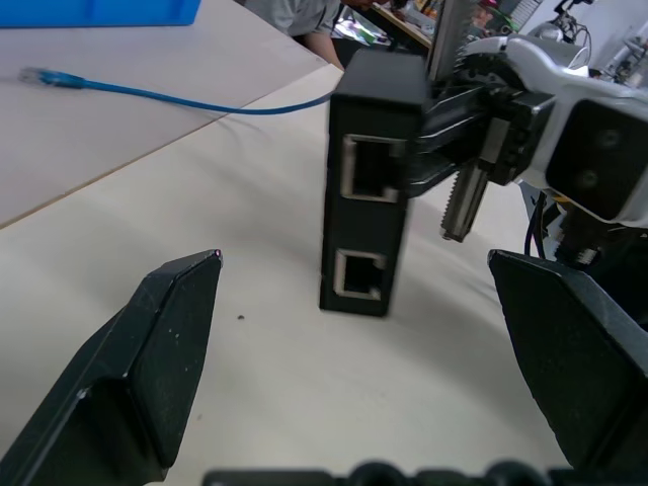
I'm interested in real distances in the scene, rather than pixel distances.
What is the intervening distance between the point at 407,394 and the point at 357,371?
3.3cm

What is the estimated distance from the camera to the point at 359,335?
24.7 centimetres

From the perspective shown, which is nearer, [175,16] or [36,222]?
[36,222]

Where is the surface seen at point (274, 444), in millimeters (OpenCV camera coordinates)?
(-22, 89, 176)

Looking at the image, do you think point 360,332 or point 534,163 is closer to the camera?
point 534,163

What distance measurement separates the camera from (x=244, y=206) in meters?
0.291

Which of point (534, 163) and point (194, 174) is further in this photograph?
point (194, 174)

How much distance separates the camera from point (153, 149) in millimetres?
290

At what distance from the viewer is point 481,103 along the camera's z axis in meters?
0.150

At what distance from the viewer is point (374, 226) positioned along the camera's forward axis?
0.095m

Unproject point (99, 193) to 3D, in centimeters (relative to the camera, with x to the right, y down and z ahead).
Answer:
(-13.4, -3.0, 23.6)

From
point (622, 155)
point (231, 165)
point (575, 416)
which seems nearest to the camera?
point (575, 416)

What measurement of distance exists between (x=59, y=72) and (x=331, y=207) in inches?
12.02

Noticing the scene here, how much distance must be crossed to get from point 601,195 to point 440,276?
0.189 metres

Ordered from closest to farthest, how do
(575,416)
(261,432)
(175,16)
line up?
(575,416) → (261,432) → (175,16)

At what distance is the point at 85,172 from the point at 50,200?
3.4 cm

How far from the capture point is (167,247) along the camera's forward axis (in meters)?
0.232

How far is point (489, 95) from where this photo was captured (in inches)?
5.84

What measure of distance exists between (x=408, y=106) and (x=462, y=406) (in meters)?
0.215

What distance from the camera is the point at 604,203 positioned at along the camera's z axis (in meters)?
0.149

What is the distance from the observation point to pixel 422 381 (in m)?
0.242

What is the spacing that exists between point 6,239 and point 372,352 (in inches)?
7.88

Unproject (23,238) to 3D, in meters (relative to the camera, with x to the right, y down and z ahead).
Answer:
(-0.147, -0.003, 0.193)
